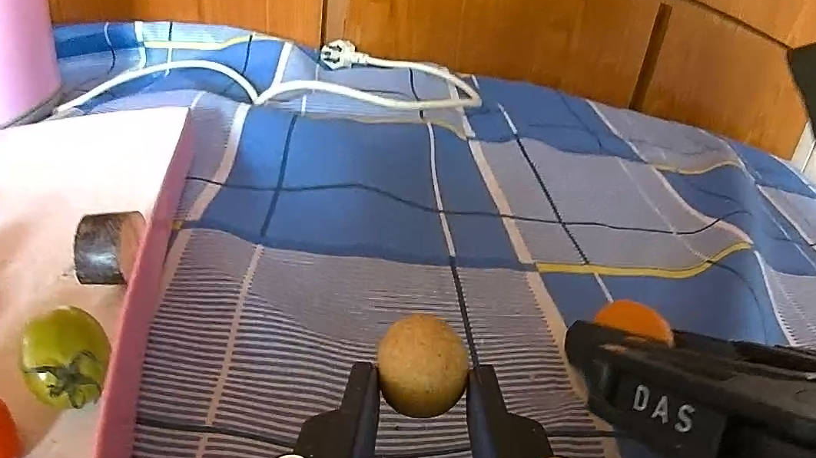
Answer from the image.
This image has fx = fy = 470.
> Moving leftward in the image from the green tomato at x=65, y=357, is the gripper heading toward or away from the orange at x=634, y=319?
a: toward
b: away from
b
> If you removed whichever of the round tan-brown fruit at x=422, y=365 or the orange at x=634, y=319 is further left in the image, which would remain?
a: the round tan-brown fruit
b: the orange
b
